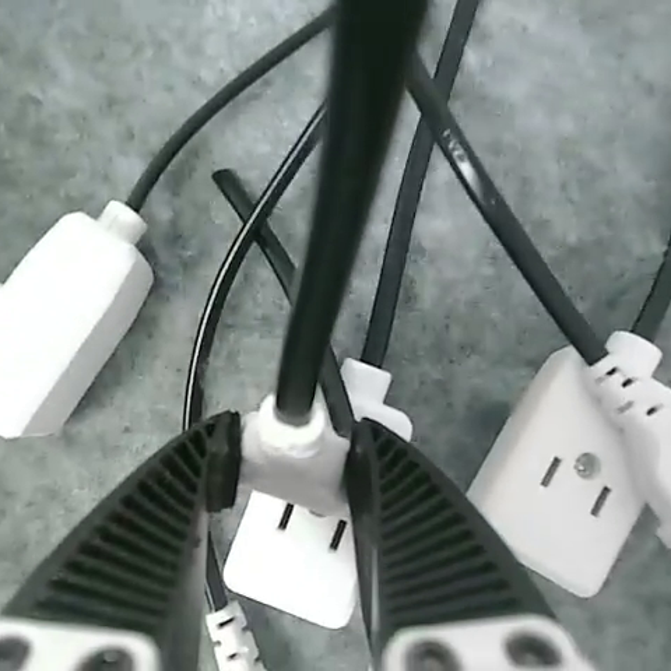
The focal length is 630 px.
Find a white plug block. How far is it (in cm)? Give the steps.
Position in the image: (44, 343)
Endpoints: (4, 284), (111, 356)
Size in pixels = sqrt((111 - 4)^2 + (356 - 284)^2) = 129 px
Physical size ≈ 2.9 cm
Depth = focal length * physical size / size in pixels = 630 * 2.9 / 129 = 14.2 cm
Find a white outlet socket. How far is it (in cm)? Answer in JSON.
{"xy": [288, 573], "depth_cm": 13.9}
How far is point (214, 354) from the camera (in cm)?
16.0
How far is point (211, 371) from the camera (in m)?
0.159
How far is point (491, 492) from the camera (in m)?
0.140
